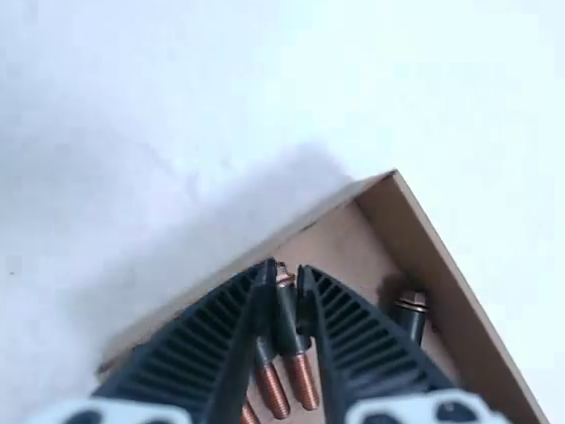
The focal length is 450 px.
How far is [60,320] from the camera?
22.3 centimetres

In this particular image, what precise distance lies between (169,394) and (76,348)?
0.161 m

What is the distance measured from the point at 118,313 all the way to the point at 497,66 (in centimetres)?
25.7

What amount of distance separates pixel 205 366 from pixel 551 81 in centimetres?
28.7

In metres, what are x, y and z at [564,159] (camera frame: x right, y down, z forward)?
(0.178, -0.033, 0.280)

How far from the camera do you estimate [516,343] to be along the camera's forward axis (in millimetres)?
268

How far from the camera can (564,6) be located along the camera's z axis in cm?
28.4

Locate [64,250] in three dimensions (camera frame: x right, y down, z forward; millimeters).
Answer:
(-104, 18, 224)

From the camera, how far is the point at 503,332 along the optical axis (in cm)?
26.7

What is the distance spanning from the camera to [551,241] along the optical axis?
275mm

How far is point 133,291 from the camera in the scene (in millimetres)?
229

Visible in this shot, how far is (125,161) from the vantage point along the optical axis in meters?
0.230

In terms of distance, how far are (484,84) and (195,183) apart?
18.2cm

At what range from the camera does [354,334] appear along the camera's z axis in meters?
0.100

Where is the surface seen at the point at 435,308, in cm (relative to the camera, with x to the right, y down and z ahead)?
(8.3, 5.2, 24.3)

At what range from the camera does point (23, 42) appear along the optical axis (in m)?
0.224

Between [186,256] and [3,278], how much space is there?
83 millimetres

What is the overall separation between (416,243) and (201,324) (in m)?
0.143
